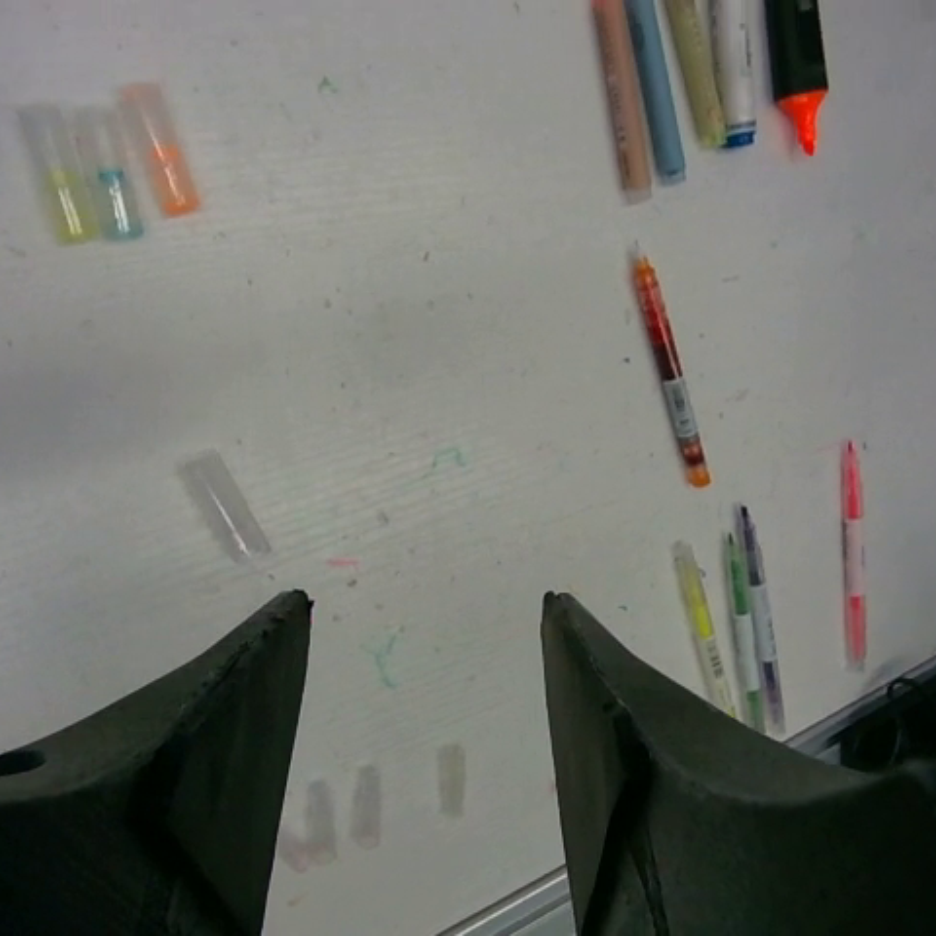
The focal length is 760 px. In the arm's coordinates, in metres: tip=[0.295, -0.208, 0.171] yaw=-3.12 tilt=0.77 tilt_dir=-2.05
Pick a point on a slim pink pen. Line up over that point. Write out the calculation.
Slim pink pen: at (853, 502)
Spot straight below the gripper: (275, 468)
Offset right in the image ≈ 0.325 m
Offset up in the image ≈ -0.043 m
Image right, in the arm's axes = (cos(yaw), sin(yaw)) = (cos(-3.12), sin(-3.12)) = (-1.000, -0.022)
Image up, in the arm's axes = (-sin(yaw), cos(yaw)) = (0.022, -1.000)
Move = offset right · image right + offset up · image up = 0.325 · (-1.000, -0.022) + (-0.043) · (0.022, -1.000) = (-0.326, 0.036) m
Goal = tip + move = (0.295, -0.208) + (-0.326, 0.036) = (-0.031, -0.172) m
Distance to move = √((-0.326)² + 0.036²) = 0.328 m
Lined up already (within 0.02 m)? 0.328 ≥ 0.02, so no
